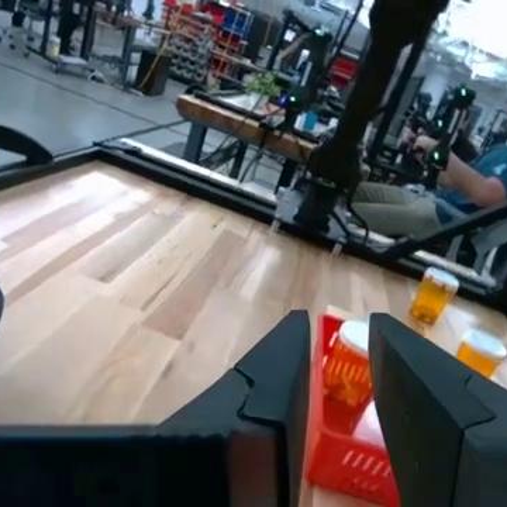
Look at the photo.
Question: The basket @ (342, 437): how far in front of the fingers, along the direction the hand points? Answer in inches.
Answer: 5.5 inches

